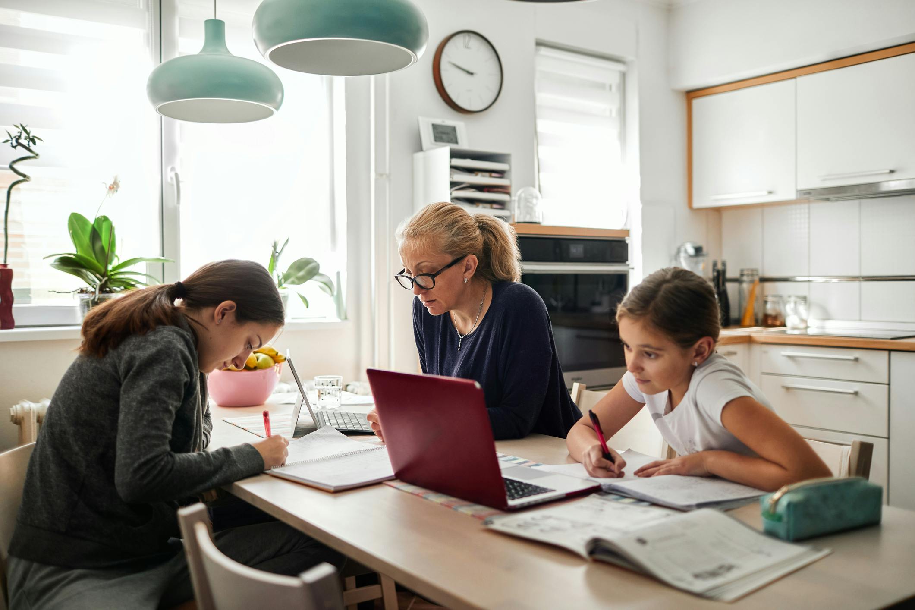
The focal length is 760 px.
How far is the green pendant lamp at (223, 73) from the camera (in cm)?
202.0
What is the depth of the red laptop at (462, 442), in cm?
125.7
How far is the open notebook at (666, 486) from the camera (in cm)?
123.3
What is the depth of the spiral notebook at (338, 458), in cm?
152.9
